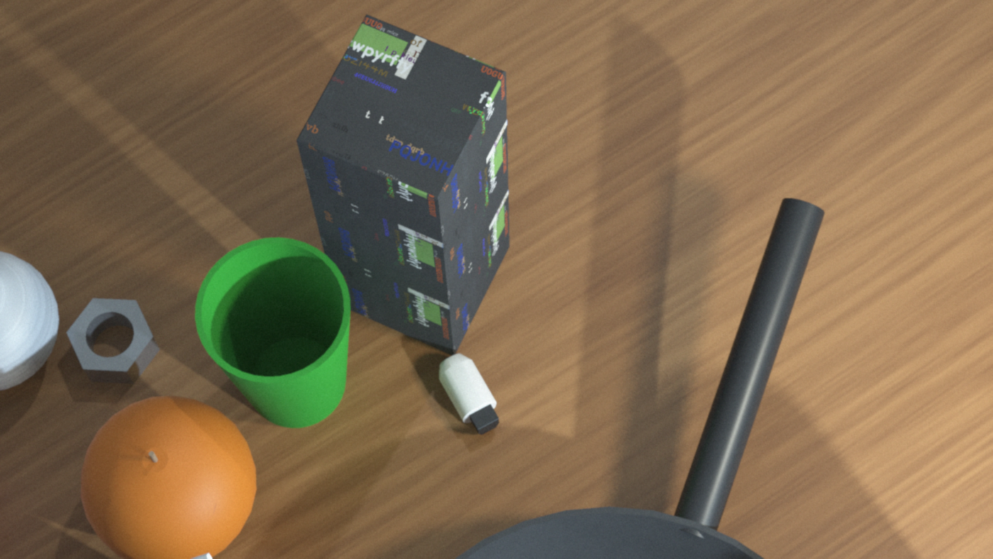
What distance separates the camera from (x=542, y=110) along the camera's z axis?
1.094 meters

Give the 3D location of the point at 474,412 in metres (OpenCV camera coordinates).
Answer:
(-0.011, 0.067, 1.016)

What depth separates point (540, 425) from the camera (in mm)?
1029

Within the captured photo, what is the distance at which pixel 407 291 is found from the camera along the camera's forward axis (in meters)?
0.983

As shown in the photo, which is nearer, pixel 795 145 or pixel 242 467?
pixel 242 467

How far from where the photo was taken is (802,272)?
3.245 feet

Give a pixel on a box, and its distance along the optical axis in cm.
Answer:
[411, 180], 85.9 cm

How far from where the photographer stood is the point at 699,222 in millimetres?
1068

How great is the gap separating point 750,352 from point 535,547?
0.140 meters

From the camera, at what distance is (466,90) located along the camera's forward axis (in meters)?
0.874

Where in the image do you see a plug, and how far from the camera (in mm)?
(469,393), 1017 mm

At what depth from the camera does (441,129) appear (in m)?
0.868

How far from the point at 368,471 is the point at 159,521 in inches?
4.84

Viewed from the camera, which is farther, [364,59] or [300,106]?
[300,106]

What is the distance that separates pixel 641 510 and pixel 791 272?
13.8 cm

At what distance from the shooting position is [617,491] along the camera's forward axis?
3.331 feet

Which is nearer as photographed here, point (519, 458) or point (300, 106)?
point (519, 458)

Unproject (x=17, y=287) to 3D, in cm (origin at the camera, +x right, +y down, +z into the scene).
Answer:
(-23.5, 0.4, 99.2)

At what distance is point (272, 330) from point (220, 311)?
63 millimetres
